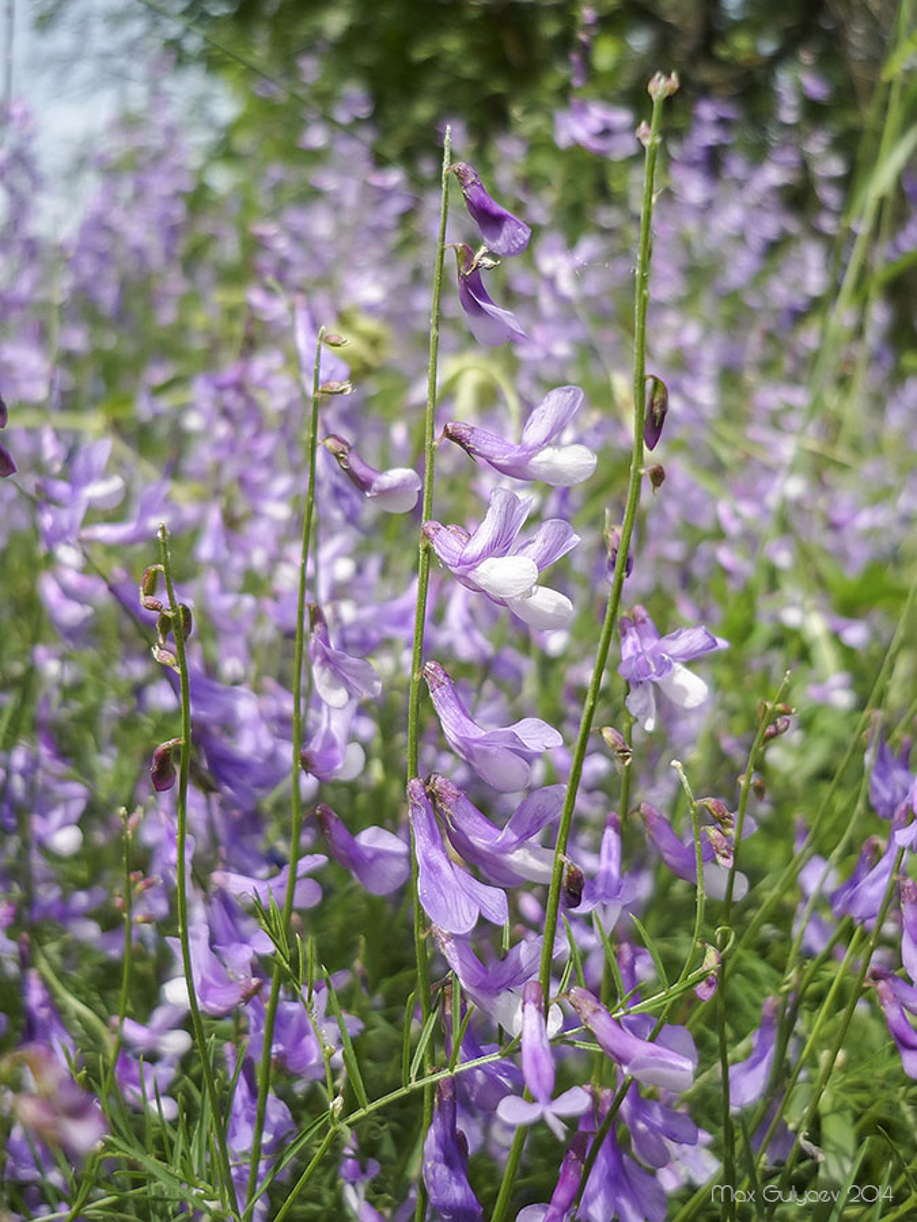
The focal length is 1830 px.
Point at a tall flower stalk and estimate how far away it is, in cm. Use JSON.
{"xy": [298, 782], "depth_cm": 19.8}
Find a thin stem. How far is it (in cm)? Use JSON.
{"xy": [622, 560], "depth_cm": 18.2}
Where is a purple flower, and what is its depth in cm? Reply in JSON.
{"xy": [446, 877], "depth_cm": 18.9}
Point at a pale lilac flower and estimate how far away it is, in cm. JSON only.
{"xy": [540, 1073], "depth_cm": 17.5}
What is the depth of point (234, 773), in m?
0.23
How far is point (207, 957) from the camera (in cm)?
21.4
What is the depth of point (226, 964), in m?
0.22
